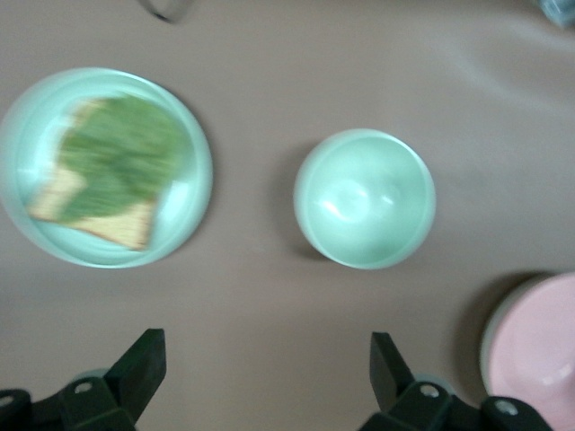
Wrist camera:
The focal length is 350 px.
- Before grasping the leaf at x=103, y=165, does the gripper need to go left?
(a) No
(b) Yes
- b
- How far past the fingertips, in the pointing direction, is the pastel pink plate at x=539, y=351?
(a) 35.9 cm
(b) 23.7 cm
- b
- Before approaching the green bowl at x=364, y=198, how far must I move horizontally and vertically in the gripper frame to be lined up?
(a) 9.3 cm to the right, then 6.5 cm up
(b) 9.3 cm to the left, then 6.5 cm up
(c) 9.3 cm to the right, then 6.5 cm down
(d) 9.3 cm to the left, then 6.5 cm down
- a
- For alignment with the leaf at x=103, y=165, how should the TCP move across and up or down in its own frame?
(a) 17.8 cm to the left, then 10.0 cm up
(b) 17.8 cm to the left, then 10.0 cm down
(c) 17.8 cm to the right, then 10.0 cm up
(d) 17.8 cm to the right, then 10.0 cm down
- a
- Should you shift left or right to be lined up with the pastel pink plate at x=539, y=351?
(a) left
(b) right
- b
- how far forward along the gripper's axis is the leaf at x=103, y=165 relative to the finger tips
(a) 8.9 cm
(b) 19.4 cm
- b
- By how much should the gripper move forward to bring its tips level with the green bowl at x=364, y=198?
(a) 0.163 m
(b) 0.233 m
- b
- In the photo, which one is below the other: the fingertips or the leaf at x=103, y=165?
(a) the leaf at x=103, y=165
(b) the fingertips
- b
